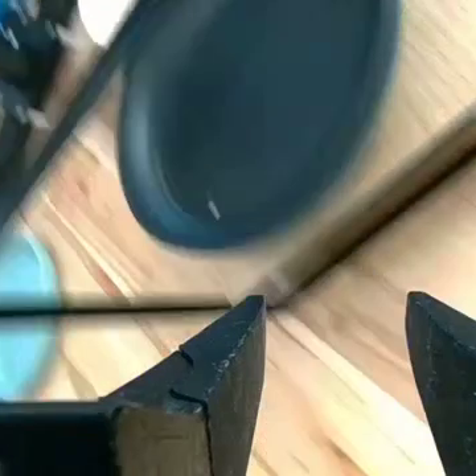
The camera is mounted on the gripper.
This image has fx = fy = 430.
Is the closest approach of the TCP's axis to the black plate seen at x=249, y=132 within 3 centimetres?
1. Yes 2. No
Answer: 2. No
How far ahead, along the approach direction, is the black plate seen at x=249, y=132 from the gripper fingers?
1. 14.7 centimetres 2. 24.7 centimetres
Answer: 1. 14.7 centimetres
